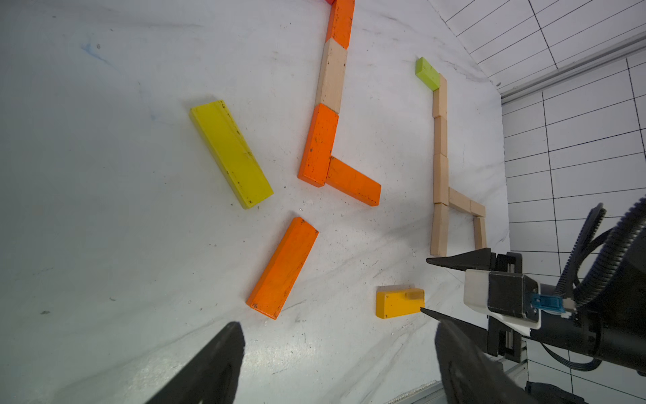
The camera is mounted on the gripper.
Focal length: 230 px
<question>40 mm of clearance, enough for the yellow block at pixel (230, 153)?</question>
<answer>yes</answer>
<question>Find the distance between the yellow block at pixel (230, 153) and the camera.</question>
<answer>approx. 196 mm</answer>
